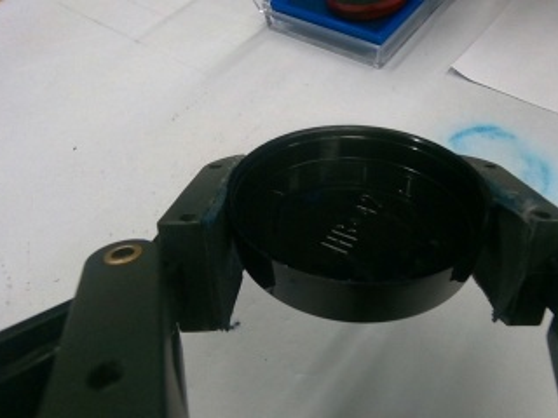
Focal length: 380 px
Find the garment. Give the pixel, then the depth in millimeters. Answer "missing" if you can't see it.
missing
Where in the image do you see a round black lid, and how far from the camera (in millimeters)? Answer "missing" if you can't see it.
(360, 201), 107 millimeters
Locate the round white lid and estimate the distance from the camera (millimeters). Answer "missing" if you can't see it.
missing
Let me know the depth of the blue box. Answer "missing" if you can't see it.
209 millimeters
